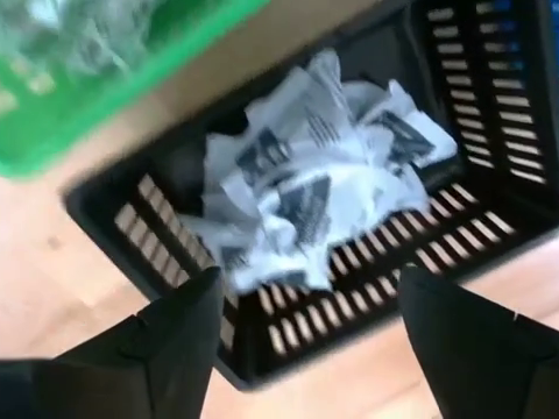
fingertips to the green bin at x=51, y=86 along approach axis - 0.037 metres
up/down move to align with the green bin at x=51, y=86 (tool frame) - 0.053 metres up
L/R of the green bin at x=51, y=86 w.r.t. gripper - Left
